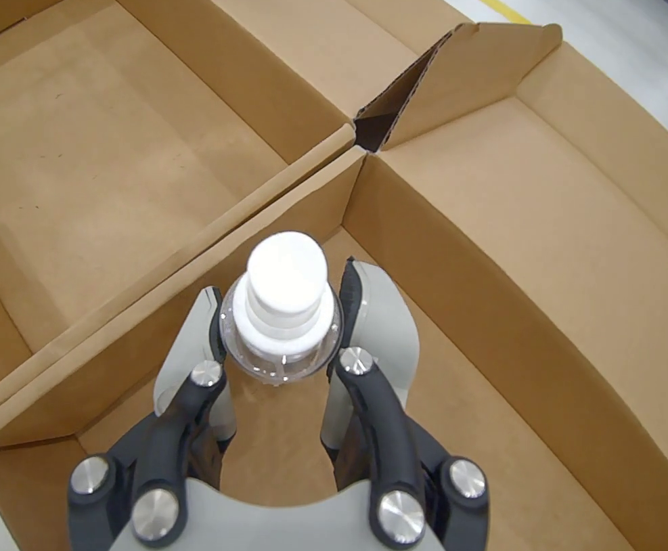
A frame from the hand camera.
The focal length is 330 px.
Prompt: In the actual world, the open cardboard box near (547, 287) is how far from the point at (40, 514)?
Response: 23.7 centimetres.

Prompt: Estimate how far from the lens the open cardboard box near (547, 287) is.
Response: 15.6 centimetres.

Prompt: Out of the point at (40, 514) and the point at (537, 70), which one is the farther away?
Response: The point at (537, 70).

